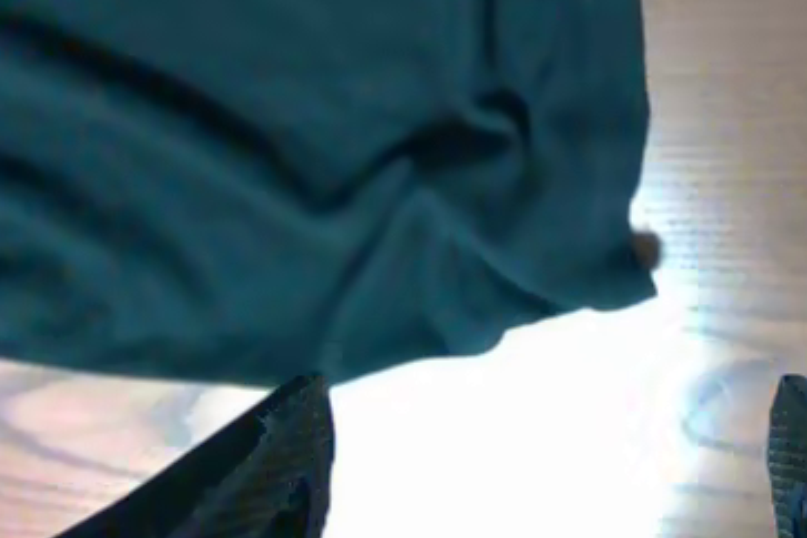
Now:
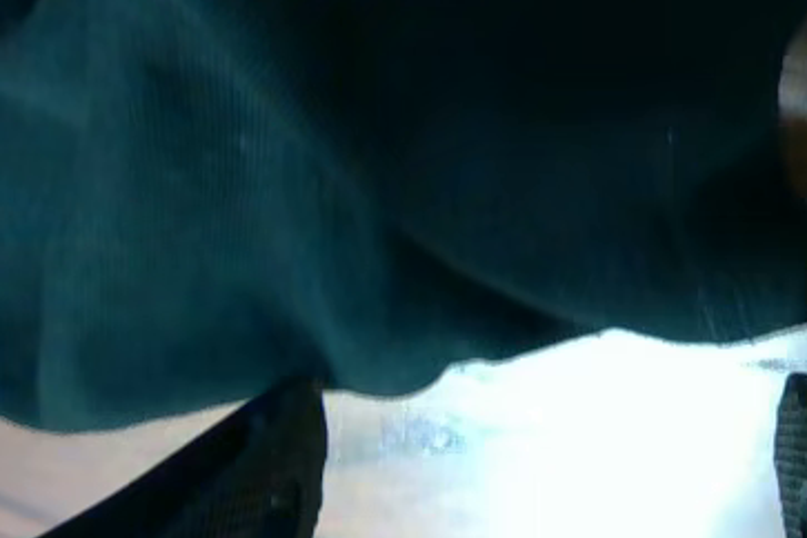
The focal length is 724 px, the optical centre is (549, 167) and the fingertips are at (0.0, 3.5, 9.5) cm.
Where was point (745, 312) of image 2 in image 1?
[622, 296]
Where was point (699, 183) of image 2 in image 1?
[604, 253]
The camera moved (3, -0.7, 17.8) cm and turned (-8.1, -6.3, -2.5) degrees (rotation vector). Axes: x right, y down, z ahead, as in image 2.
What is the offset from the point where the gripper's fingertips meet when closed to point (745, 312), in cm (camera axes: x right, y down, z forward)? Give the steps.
Same point in image 1: (622, 296)
Lens distortion: small
With the camera's turn undone = (622, 296) rotated by (8.1, 6.3, 2.5) degrees = (698, 198)
Parallax in y = 198 − 312 = -114 px
Pixels from centre = 198 − 167 = 31 px
Depth = (focal length × move down − pixels from centre × move ahead) / parallax = (724 × (-0.7) − 31 × 17.8) / (-114) = (-506.8 − 551.8) / (-114) = -1058.6 / (-114) = 9.3 cm
Right of the camera = (x − centre x) × depth / focal length = (745 − 549) × 9.3 / 724 = 2.5 cm
Down from the camera = (y − centre y) × depth / focal length = (312 − 167) × 9.3 / 724 = 1.9 cm
From the fingertips = (right, down, depth) − fingertips = (2.5, 1.9, 9.3) − (0.0, 3.5, 9.5) = (2.5, -1.6, -0.2) cm
If I closed now, would that point be between the fingertips? maybe
